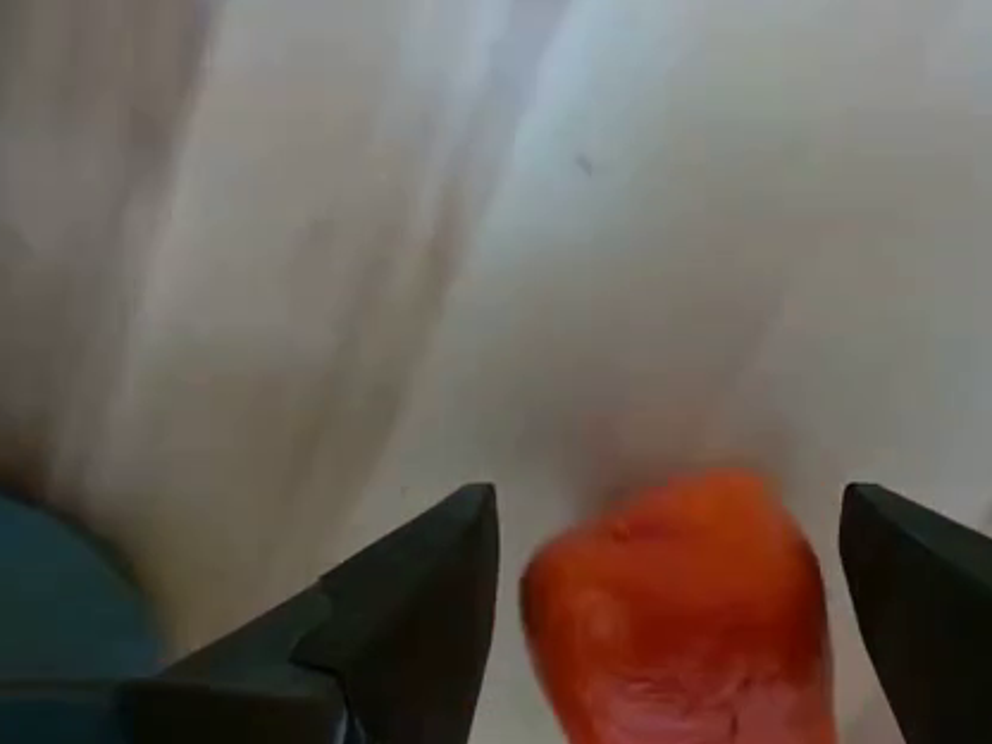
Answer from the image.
Input: How far away is the carrot seen at (673, 592) from the hand's fingertips? Reply in plain English.
Output: The carrot seen at (673, 592) is 0.5 inches away.
